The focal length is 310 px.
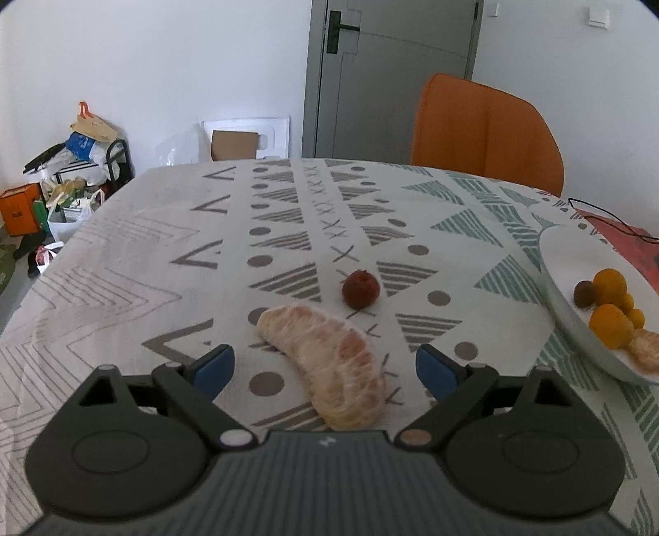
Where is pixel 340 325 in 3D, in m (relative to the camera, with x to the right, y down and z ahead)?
(0.007, 0.027, 0.167)

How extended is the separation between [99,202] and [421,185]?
150.8cm

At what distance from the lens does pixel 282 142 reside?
1.471 metres

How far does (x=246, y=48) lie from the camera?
44.89 inches

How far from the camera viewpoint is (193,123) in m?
1.353

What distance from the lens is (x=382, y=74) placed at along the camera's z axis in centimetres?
128.8

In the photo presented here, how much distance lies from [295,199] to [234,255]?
0.352 ft

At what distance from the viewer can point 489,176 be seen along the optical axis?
26.81 inches

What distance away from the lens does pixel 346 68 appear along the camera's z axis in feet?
4.133

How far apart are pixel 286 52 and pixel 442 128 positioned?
1072 mm

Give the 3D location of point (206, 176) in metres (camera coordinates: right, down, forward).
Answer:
(-0.149, -0.123, 0.345)

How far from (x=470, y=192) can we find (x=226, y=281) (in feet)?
1.082

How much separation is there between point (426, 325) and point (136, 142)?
1788 mm

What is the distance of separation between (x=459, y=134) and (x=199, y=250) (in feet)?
2.057

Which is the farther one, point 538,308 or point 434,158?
point 434,158

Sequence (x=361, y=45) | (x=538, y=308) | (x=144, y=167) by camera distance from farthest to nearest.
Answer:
(x=144, y=167), (x=361, y=45), (x=538, y=308)

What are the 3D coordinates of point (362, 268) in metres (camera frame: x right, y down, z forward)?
(0.026, -0.006, 0.227)

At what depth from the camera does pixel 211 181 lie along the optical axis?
334 mm

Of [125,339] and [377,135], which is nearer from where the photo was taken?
[125,339]

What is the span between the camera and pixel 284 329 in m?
0.171

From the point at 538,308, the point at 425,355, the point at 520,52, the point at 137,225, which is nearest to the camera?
the point at 425,355

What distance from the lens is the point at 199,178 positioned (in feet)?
1.119

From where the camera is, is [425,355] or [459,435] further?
[425,355]
